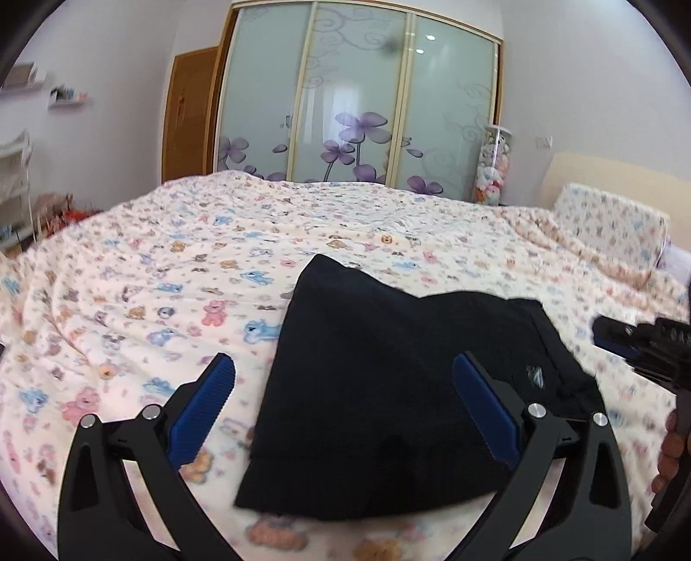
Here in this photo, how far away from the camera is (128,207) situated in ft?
1.785

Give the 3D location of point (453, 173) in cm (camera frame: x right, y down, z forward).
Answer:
(96.5, -97.7, 208.2)

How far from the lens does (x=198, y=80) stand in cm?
196.0

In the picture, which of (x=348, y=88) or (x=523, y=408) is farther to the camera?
(x=348, y=88)

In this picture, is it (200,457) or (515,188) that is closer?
(200,457)

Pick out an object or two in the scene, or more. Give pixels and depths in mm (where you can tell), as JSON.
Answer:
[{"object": "wardrobe", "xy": [359, 108], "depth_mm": 1858}, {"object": "teddy-print bedspread", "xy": [151, 281], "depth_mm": 330}, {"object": "black pants", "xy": [389, 389]}]

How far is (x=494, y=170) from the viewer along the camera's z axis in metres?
1.761

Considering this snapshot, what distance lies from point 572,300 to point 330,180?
2040 mm

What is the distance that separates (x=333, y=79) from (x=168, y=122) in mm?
2125

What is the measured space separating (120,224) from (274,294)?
1.611 ft

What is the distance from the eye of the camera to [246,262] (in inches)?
16.47

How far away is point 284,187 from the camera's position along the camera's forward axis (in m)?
1.080

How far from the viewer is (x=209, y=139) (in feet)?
6.255

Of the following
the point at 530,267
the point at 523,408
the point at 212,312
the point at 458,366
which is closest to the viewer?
the point at 523,408

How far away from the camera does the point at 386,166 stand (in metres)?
2.081

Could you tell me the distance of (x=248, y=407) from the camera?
0.185 meters

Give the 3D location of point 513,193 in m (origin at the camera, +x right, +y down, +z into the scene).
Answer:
(1.324, -0.707, 1.697)

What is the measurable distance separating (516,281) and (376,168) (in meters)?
1.876
